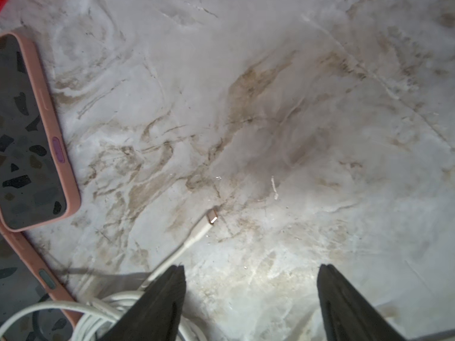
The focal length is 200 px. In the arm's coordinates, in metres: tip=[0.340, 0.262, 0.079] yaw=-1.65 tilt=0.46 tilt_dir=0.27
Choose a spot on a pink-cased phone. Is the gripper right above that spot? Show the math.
Pink-cased phone: pixel (30, 177)
Where the gripper would land: (267, 227)
Gap right in the image ~ -0.201 m
Gap up in the image ~ 0.033 m
Image right, in the arm's axes = (cos(yaw), sin(yaw)) = (cos(-1.65), sin(-1.65)) = (-0.079, -0.997)
Image up, in the arm's axes = (-sin(yaw), cos(yaw)) = (0.997, -0.079)
Move = gap right * image right + gap up * image up = -0.201 * (-0.079, -0.997) + 0.033 * (0.997, -0.079) = (0.049, 0.198) m
Goal = tip + move = (0.340, 0.262) + (0.049, 0.198) = (0.389, 0.460) m
Distance to move = sqrt(0.049**2 + 0.198**2) = 0.204 m
Lined up (within 0.02 m)? 0.204 >= 0.02, so no
